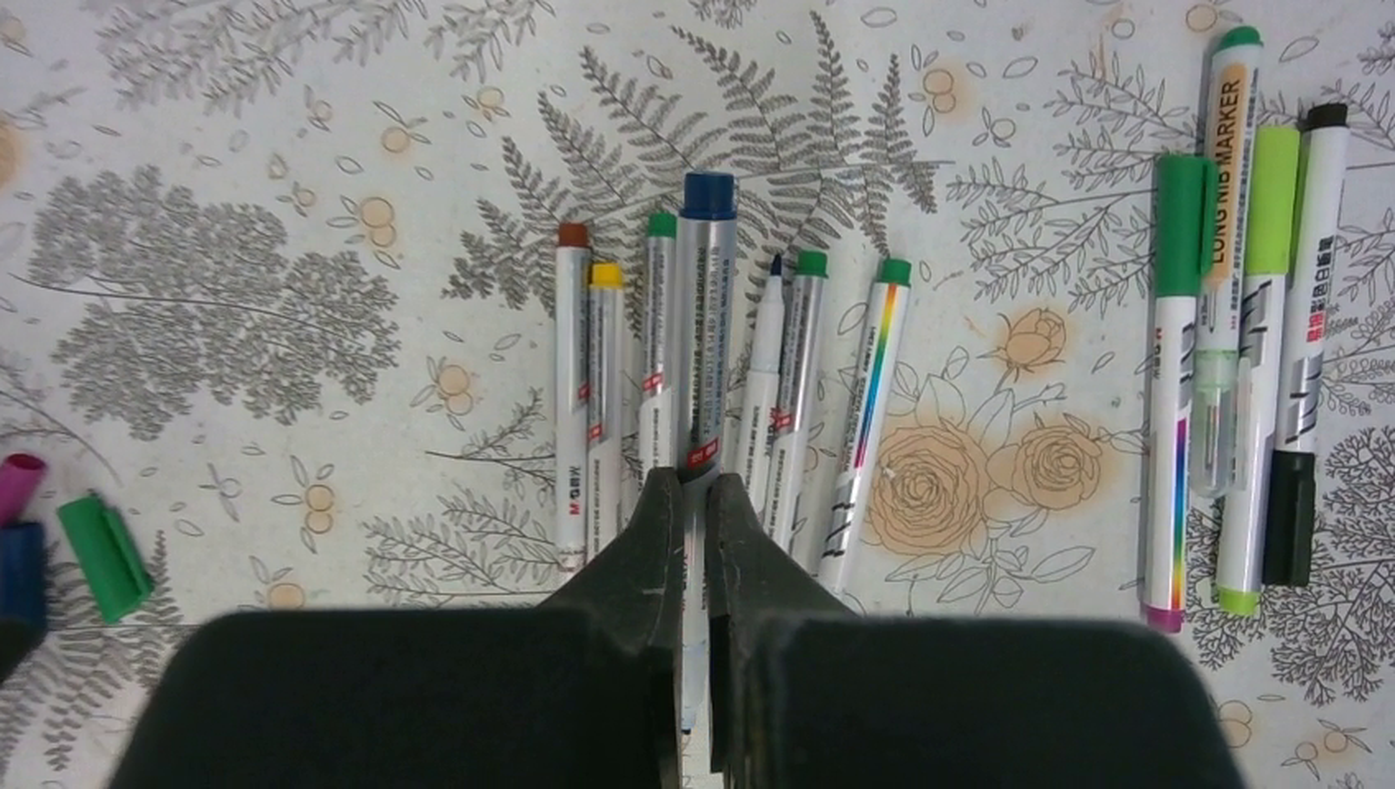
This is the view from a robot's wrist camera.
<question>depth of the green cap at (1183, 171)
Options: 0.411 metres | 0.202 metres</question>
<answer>0.202 metres</answer>
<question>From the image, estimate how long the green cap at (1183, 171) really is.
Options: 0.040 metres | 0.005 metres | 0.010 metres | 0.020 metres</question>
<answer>0.040 metres</answer>
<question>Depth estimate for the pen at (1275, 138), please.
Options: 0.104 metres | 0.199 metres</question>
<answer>0.199 metres</answer>
